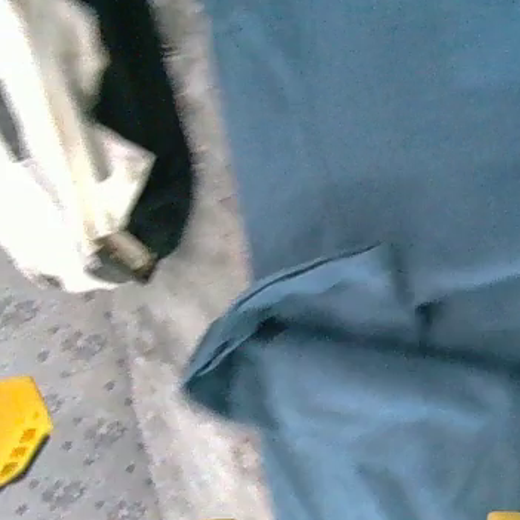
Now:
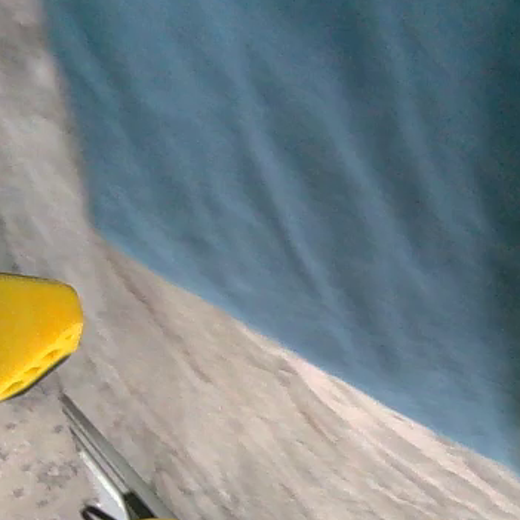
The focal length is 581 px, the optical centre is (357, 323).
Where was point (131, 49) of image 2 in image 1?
[326, 504]
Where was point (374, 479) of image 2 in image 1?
out of view
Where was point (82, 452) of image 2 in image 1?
out of view
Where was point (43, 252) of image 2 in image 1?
[188, 496]
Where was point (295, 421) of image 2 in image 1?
out of view
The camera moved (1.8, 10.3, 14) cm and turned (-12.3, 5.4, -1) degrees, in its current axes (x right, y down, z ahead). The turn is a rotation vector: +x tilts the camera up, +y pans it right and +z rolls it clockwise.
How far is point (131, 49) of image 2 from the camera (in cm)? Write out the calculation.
Same point in image 1: (326, 504)
Lens distortion: small
Corrected for the turn = (326, 504) rotated by (12.3, -5.4, 1) degrees = (271, 374)
Parallax in y = 374 − 49 = 325 px
Pixels from centre = 374 − 323 = 51 px
Depth = (focal length × move down − pixels from centre × move ahead) ÷ parallax = (581 × 10.3 − 51 × 14) ÷ 325 = (5984.3 − 714) ÷ 325 = 5270.3 ÷ 325 = 16.2 cm
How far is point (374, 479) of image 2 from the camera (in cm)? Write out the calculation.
Same point in image 1: out of view, so can't triangulate
Depth ≈ 18.9 cm
